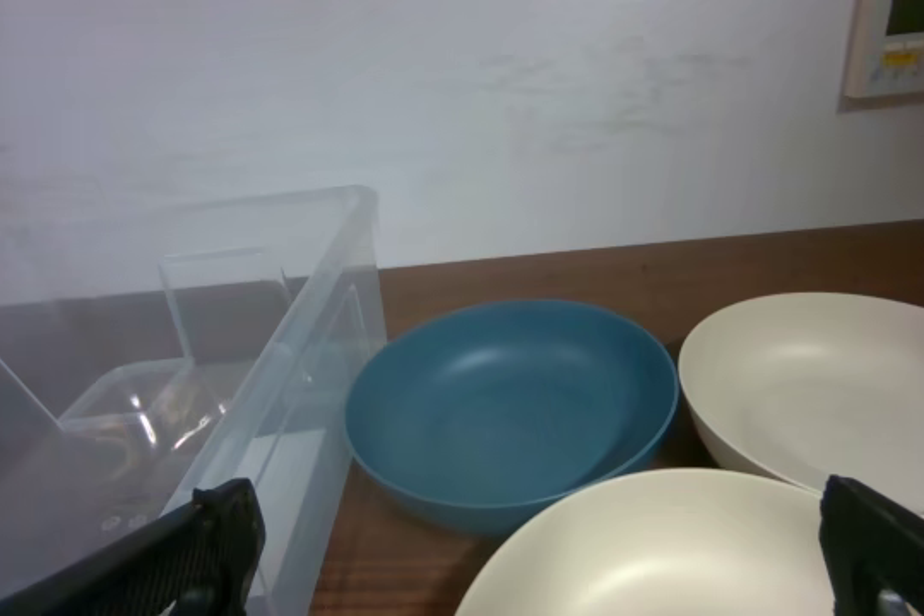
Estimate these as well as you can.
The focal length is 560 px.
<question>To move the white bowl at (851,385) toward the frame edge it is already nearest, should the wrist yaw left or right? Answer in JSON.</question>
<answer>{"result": "left"}</answer>
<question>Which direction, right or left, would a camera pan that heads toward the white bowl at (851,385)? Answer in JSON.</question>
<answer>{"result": "right"}</answer>
